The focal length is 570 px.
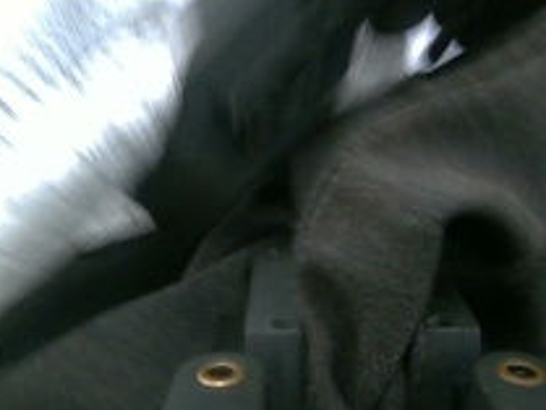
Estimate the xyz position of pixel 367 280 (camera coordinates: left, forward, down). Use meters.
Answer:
(-0.013, 0.077, 0.010)

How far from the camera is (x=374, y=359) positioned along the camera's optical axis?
0.075 m

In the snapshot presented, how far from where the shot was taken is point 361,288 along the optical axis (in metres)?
0.077

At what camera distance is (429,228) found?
0.079 meters

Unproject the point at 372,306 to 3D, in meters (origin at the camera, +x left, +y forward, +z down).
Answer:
(-0.014, 0.076, 0.014)

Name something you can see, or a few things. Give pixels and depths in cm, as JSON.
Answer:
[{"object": "dark fabric", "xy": [372, 259], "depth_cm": 7.7}]

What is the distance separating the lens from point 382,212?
0.259 ft

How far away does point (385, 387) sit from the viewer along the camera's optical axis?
7.4 cm

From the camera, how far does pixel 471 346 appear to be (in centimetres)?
7.4

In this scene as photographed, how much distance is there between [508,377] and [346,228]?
0.092 ft

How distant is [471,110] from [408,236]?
0.074ft

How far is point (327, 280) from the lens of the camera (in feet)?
0.253

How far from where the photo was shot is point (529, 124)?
0.290ft
